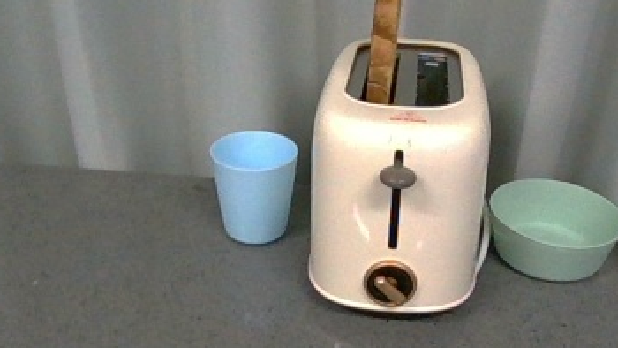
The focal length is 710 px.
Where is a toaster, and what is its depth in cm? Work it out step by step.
Location: (401, 225)
Endpoints: (311, 173), (484, 176)
Span in pixels = sqrt((484 - 311)^2 + (176 - 173)^2) = 173 px
Physical span ≈ 12.2 cm
Depth = focal length * physical span / span in pixels = 710 * 12.2 / 173 = 50.1 cm
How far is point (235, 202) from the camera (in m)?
0.618
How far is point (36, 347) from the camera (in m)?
0.518
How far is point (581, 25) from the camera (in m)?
0.635
